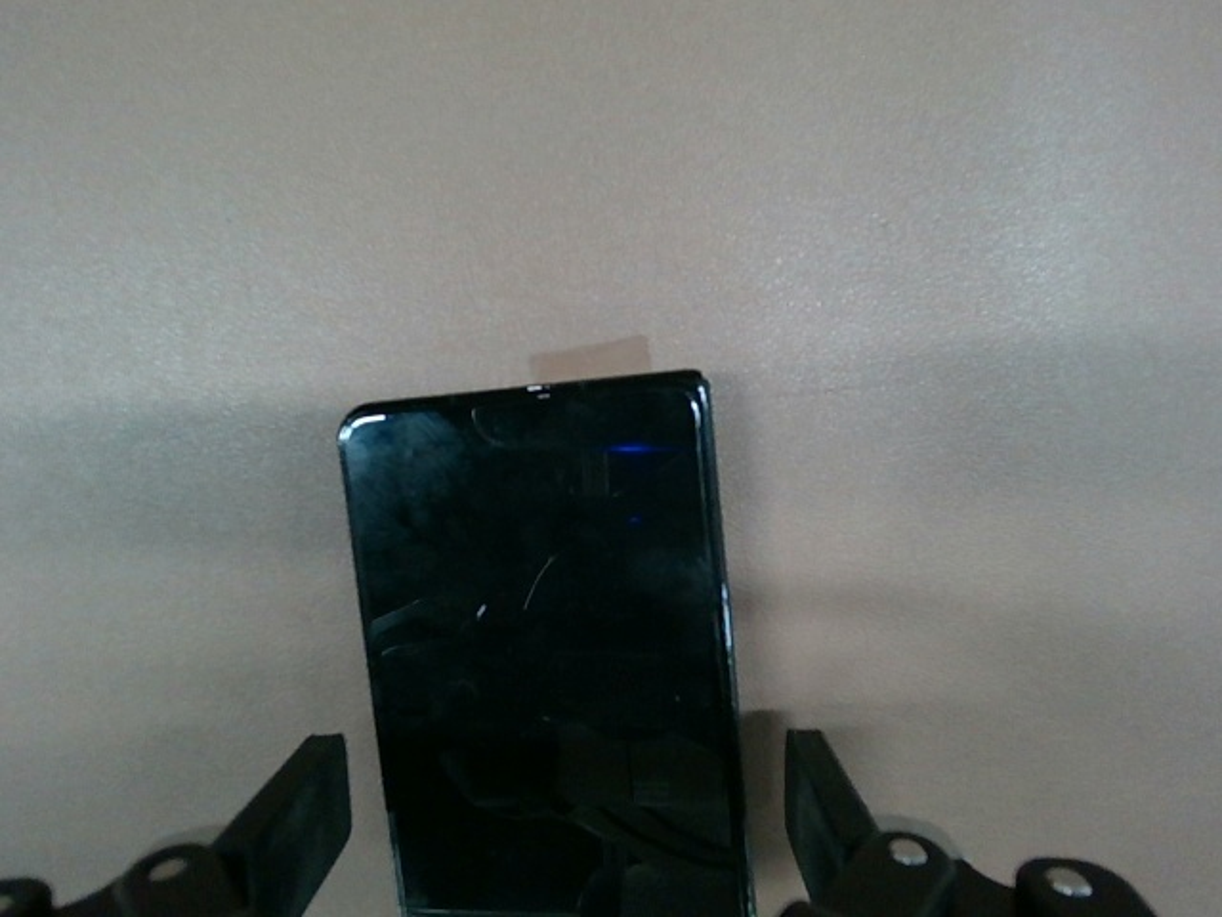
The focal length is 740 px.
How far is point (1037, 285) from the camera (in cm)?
14.3
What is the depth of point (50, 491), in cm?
15.3
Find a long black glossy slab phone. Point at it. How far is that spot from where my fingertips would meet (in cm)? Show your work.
Where the fingertips would meet: pixel (570, 746), depth ~ 16.4 cm
Long black glossy slab phone: pixel (537, 524), depth ~ 13.7 cm
Forward = object depth - fingertip depth = 13.7 - 16.4 = -2.7 cm
Right of the fingertips ~ -0.4 cm
Down from the fingertips ~ -5.2 cm
Straight-line distance = sqrt(forward**2 + right**2 + down**2) = sqrt((-2.7)**2 + (-0.4)**2 + (-5.2)**2) = 5.9 cm
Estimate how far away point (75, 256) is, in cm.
14.7
